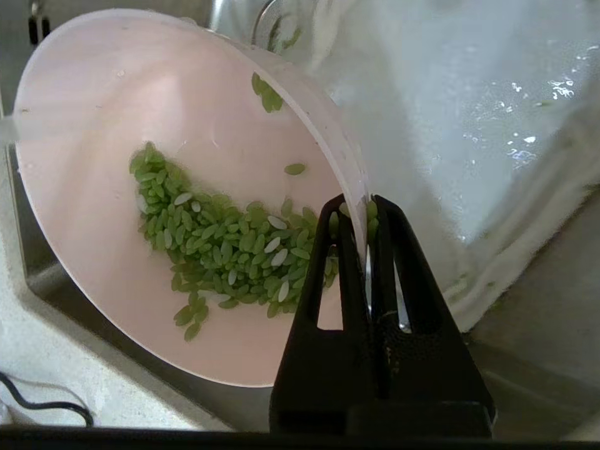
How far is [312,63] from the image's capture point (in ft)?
1.198

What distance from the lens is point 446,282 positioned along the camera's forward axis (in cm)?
40.2

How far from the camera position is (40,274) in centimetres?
38.6

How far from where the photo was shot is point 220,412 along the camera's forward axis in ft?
1.133

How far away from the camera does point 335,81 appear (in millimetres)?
366

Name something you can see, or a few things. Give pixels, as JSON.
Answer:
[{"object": "pale pink bowl", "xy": [109, 205]}]

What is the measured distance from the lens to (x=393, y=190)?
392mm

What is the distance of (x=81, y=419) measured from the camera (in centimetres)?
42.6

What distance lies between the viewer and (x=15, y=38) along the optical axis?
10.69 inches
